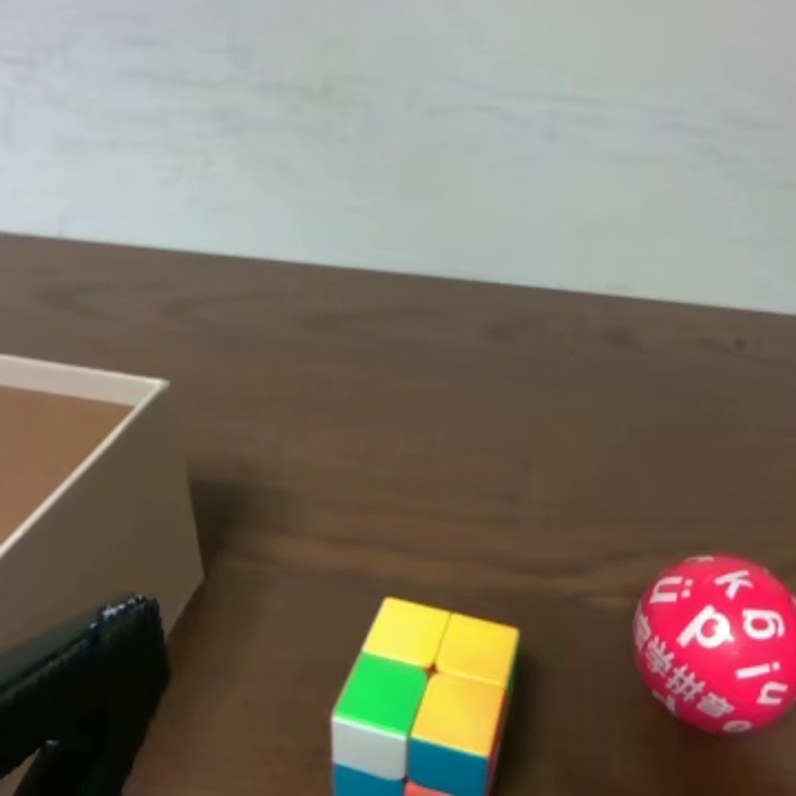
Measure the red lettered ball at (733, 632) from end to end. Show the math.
Real span ~ 6.0 cm
Edges: (663, 703), (782, 584)
Span in the image = sqrt((782 - 663)**2 + (703 - 584)**2) = 168 px
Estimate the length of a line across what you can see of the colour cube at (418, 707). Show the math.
Real span ~ 4.9 cm
Edges: (344, 692), (502, 724)
Span in the image = sqrt((502 - 344)**2 + (724 - 692)**2) = 161 px
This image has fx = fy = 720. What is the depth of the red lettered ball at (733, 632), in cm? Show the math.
Distance = focal length * real span / span in the image = 720 * 6.0 / 168 = 25.7 cm
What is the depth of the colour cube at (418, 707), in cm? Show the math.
Distance = focal length * real span / span in the image = 720 * 4.9 / 161 = 21.9 cm
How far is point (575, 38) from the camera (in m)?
0.52
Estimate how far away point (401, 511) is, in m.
0.36
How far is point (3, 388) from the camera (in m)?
0.26
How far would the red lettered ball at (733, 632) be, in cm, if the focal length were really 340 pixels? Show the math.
Distance = focal length * real span / span in the image = 340 * 6.0 / 168 = 12.1 cm
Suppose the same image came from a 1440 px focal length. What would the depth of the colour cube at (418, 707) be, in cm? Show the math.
Distance = focal length * real span / span in the image = 1440 * 4.9 / 161 = 43.8 cm
